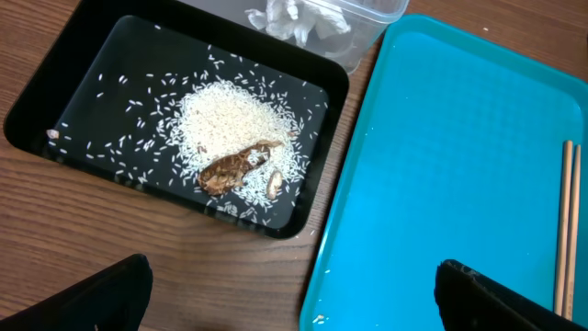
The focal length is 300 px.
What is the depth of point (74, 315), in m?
0.063
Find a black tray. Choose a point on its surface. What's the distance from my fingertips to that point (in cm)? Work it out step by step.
Where the fingertips would meet: at (292, 271), depth ≈ 9.5 cm
Black tray: at (133, 38), depth ≈ 31.6 cm
Forward = object depth − fingertip depth = 31.6 − 9.5 = 22.1 cm
Right of the fingertips ≈ -17.2 cm
Down from the fingertips ≈ -17.0 cm
Total distance = √(forward² + right² + down²) = √(22.1² + (-17.2)² + (-17.0)²) = 32.8 cm
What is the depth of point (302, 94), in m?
0.332
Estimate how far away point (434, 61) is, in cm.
37.1
